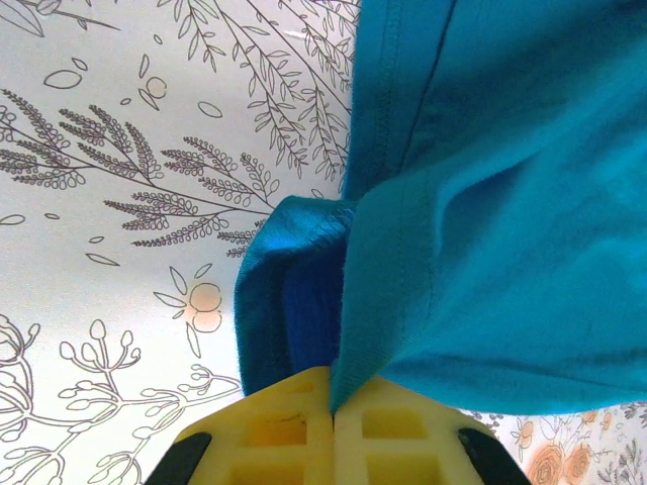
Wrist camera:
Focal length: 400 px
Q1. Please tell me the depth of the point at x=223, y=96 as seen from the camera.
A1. about 13 cm

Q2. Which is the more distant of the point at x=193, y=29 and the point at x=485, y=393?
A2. the point at x=485, y=393

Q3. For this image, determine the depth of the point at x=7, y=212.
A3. about 10 cm

